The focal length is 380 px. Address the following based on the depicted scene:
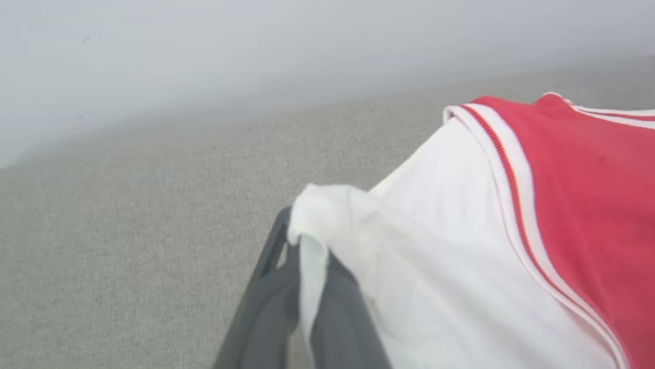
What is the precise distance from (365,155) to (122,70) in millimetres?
343

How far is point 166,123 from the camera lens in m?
0.549

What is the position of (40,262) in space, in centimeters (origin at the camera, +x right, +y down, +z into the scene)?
(-23.5, 6.4, 29.5)

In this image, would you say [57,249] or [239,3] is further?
[239,3]

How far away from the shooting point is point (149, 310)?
26.5 cm

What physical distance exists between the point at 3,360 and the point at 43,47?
1.166ft

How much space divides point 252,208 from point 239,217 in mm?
14

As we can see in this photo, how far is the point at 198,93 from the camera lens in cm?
52.5

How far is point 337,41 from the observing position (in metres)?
0.512

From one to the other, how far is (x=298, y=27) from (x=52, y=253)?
371mm

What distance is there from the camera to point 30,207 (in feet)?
1.105

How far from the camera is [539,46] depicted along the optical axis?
0.604 m

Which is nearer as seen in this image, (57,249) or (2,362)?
(2,362)

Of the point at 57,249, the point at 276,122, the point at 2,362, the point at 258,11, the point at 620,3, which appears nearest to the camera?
the point at 2,362

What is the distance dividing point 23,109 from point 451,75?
619 mm

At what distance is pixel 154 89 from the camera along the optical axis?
1.653 ft

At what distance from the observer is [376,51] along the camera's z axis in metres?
0.538

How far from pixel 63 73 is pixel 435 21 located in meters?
0.493

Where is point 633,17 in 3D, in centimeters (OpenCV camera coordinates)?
(50.4, -27.4, 60.5)

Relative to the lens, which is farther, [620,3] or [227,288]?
[620,3]

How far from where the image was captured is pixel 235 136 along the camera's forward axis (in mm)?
390

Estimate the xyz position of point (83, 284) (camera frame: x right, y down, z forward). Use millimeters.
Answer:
(-188, 77, 280)

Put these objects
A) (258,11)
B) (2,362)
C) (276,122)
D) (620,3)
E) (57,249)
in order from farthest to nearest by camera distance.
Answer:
(620,3) > (258,11) > (276,122) > (57,249) > (2,362)
